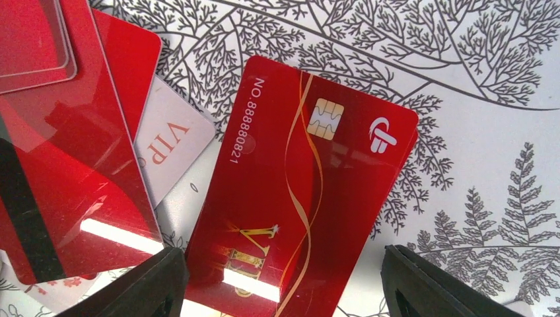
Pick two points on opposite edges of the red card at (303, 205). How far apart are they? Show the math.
True size ≈ 5.3 cm
Edges: (214, 175), (371, 228)
Size in the image = √((371 - 214)² + (228 - 175)²) = 166 px
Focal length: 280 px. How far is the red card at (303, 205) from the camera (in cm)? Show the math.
Depth = focal length · true size / size in the image = 280 · 5.3 / 166 = 8.9 cm
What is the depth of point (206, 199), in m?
0.09
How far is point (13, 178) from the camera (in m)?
0.09
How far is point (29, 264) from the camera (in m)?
0.10
